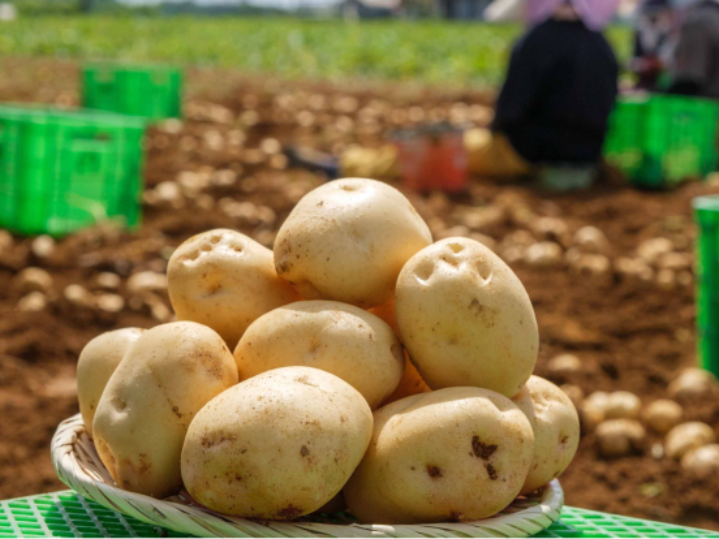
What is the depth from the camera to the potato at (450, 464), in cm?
138.4
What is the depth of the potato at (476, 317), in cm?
151.1
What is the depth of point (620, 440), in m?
2.90
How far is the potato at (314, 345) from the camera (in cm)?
149.9
